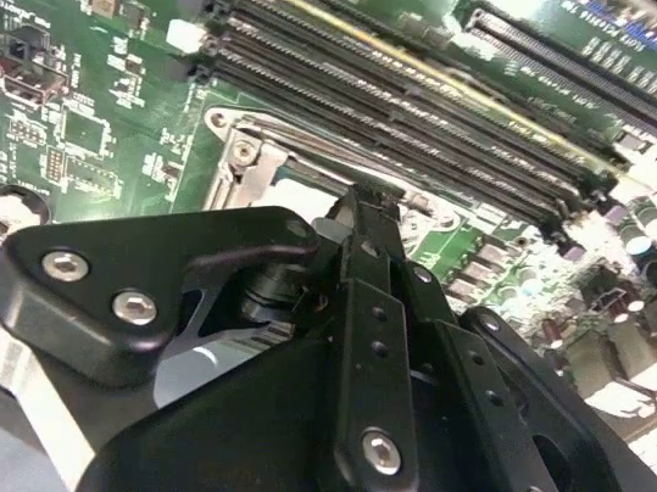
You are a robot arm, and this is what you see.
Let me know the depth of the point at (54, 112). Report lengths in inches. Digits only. 7.0
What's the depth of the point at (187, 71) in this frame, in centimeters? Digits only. 14.5
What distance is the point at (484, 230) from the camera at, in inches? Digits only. 7.5
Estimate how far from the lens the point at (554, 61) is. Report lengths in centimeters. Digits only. 13.9
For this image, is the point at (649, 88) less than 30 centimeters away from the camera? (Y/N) Y
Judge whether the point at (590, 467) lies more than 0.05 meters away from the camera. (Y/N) Y
